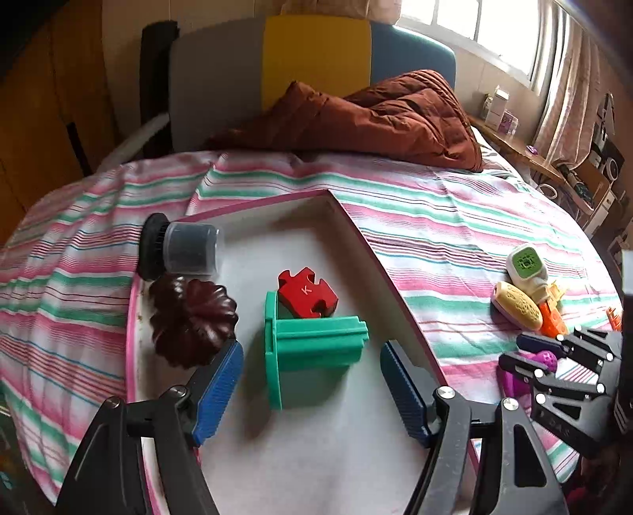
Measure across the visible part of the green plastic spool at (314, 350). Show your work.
Physical span ≈ 5.4 cm
Edge pixels: (264, 350), (362, 350)
Span in pixels = 362 - 264 = 98 px
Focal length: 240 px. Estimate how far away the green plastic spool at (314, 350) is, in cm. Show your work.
Distance = focal length · physical span / span in pixels = 240 · 5.4 / 98 = 13.2 cm
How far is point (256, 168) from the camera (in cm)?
30.9
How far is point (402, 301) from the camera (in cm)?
15.6
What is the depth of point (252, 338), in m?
0.165
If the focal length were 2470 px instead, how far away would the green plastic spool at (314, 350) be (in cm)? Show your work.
Distance = focal length · physical span / span in pixels = 2470 · 5.4 / 98 = 136.1 cm
